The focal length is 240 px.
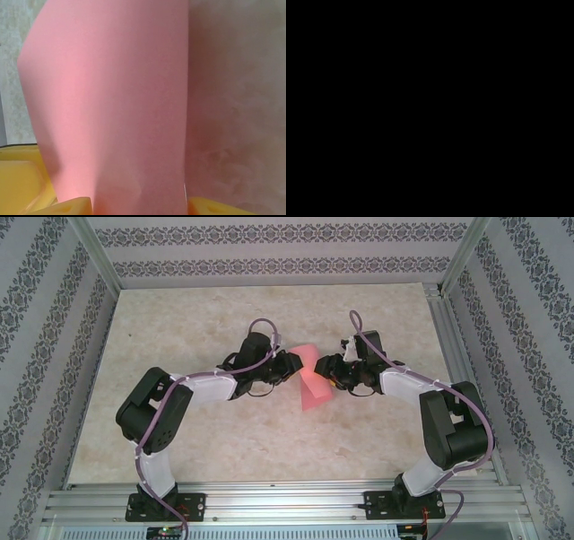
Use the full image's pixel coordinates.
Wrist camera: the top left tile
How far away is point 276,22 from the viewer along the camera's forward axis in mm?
119

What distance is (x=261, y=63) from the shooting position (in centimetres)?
12.6

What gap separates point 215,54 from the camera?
0.476 feet

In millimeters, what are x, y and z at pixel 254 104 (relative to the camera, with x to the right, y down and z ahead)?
(60, -1, 131)

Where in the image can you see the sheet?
(121, 91)

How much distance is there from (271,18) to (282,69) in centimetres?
2.6

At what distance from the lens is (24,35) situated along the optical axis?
0.415 metres

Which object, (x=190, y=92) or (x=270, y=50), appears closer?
(x=270, y=50)

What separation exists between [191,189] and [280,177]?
0.204 ft

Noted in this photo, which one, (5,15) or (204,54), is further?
(5,15)

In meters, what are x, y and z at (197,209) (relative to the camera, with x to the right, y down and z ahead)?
(0.018, 0.034, 0.078)

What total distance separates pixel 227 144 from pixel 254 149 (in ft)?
0.053

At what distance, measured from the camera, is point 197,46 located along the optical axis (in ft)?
0.505

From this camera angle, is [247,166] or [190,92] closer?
[247,166]

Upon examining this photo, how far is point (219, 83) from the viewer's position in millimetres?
145

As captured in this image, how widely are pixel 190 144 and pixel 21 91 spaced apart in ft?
1.362

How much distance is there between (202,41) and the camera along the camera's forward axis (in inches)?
5.96

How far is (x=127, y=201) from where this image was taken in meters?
0.077
